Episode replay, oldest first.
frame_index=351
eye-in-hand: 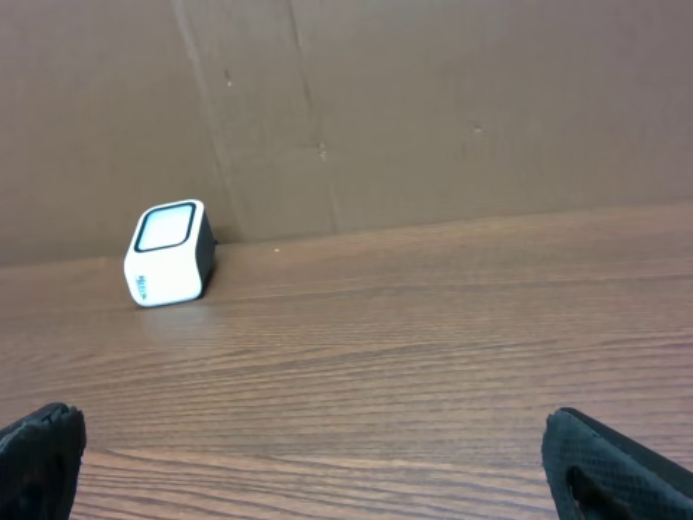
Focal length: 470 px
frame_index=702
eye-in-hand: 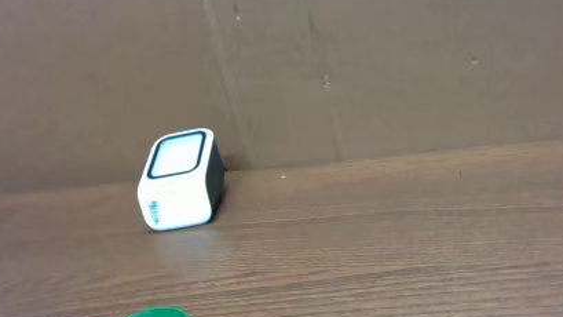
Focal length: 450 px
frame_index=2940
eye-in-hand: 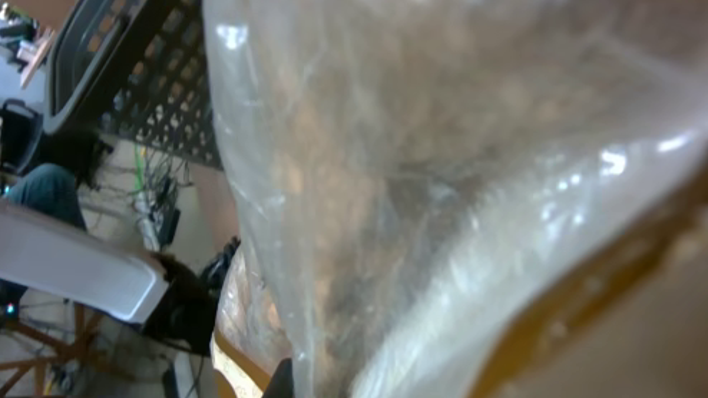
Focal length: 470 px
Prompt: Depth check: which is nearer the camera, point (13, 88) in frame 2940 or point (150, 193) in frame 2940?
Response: point (150, 193) in frame 2940

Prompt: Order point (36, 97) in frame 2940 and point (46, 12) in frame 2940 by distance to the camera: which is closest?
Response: point (46, 12) in frame 2940

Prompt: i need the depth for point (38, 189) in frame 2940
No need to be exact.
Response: 190 cm

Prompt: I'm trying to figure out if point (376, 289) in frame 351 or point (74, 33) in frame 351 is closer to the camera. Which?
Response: point (376, 289) in frame 351

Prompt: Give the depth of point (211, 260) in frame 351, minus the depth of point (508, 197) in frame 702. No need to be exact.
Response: 17 cm

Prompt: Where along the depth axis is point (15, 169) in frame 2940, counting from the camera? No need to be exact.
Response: 234 cm

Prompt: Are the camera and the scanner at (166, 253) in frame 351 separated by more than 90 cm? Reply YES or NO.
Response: NO

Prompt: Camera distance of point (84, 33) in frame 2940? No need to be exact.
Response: 71 cm

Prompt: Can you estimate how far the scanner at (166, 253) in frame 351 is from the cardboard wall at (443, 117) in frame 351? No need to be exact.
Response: 37 cm

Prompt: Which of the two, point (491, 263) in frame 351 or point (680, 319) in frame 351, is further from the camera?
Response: point (491, 263) in frame 351

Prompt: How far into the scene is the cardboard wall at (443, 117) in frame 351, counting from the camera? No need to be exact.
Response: 57 cm

